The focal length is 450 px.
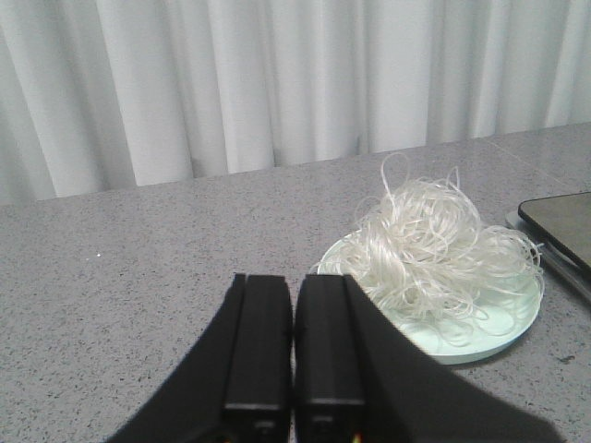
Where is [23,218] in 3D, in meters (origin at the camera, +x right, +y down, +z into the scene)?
(-0.360, 0.023, 0.603)

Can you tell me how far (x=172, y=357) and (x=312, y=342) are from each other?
0.306 metres

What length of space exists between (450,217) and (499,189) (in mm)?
238

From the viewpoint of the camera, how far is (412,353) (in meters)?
0.078

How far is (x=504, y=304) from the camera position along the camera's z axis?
1.246ft

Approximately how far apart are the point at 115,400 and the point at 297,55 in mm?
497

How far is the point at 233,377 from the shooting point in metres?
0.077

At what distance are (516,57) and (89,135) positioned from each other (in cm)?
66.3

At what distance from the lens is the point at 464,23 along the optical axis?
679mm

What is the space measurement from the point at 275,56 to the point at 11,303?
0.450 m

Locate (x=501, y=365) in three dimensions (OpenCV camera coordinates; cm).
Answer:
(14.8, 11.8, 32.9)

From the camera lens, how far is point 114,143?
0.682m

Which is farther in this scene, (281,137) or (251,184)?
(281,137)

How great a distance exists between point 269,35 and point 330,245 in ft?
1.088

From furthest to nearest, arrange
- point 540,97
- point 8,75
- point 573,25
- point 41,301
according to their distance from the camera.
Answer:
point 540,97 → point 573,25 → point 8,75 → point 41,301

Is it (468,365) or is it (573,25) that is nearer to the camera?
(468,365)

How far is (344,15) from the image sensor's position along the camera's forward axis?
2.110 feet

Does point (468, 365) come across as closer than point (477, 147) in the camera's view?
Yes

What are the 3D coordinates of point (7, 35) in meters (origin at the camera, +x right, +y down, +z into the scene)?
(-0.351, -0.201, 0.554)

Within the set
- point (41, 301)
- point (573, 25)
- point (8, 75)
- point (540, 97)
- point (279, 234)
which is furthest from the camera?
point (540, 97)

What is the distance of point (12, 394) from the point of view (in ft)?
1.119

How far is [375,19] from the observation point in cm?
66.0

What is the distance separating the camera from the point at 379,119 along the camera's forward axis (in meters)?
0.721
